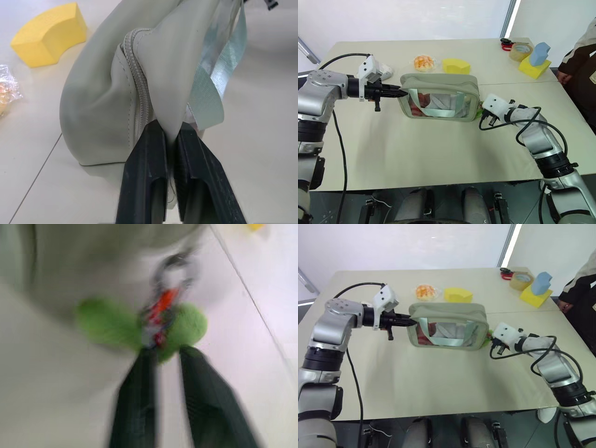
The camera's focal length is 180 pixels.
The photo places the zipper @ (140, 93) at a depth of 94 mm.
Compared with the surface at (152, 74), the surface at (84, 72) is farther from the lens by 23 mm.
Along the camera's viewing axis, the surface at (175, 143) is 76 mm out.
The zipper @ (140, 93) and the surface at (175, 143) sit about 32 mm from each other.
